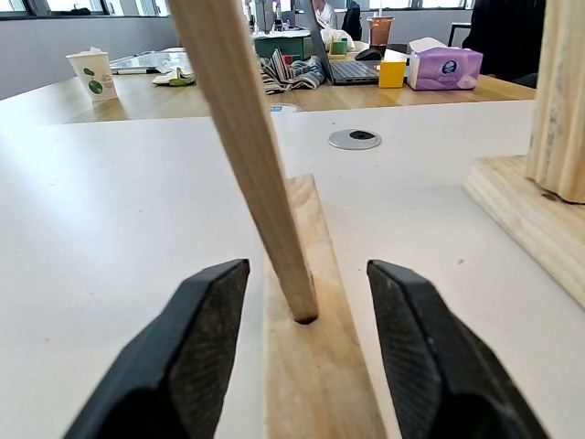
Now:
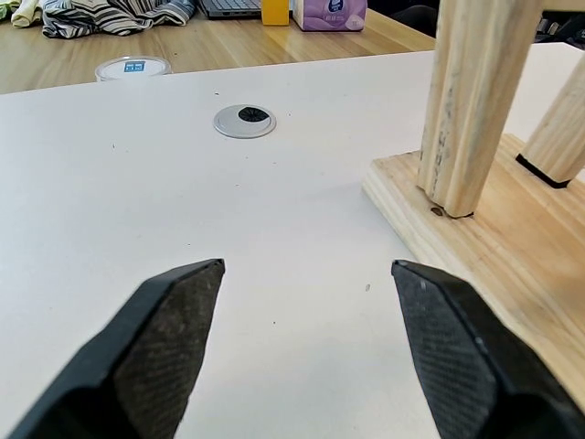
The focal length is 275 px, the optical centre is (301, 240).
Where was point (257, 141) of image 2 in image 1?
[364, 152]
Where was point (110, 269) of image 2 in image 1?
[235, 212]
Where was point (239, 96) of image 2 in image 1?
[352, 124]
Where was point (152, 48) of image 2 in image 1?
[288, 101]
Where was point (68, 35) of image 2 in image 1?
hidden
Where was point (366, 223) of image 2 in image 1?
[464, 214]
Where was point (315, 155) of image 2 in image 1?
[416, 163]
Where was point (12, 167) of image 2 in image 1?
[184, 152]
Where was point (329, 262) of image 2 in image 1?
[420, 236]
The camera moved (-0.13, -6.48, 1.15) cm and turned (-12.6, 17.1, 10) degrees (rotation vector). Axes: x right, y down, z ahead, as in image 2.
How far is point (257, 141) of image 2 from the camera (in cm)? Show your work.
Same point in image 1: (364, 152)
Lens distortion: small
Corrected for the turn = (364, 152) rotated by (12.6, -17.1, -10) degrees = (260, 78)
Disparity in y = 78 - 141 = -63 px
Pixels from centre = 78 - 240 = -162 px
Depth = (focal length × move down - pixels from centre × move ahead) / disparity = (275 × (-6.48) - (-162) × 1.15) / (-63) = (-1782 - (-186.3)) / (-63) = -1595.7 / (-63) = 25.3 cm
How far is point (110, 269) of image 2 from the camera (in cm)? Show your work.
Same point in image 1: (235, 212)
Lens distortion: small
Corrected for the turn = (235, 212) rotated by (12.6, -17.1, -10) degrees = (122, 163)
Disparity in y = 163 - 269 = -106 px
Pixels from centre = 163 - 240 = -77 px
Depth = (focal length × move down - pixels from centre × move ahead) / disparity = (275 × (-6.48) - (-77) × 1.15) / (-106) = (-1782 - (-88.55)) / (-106) = -1693.45 / (-106) = 16.0 cm
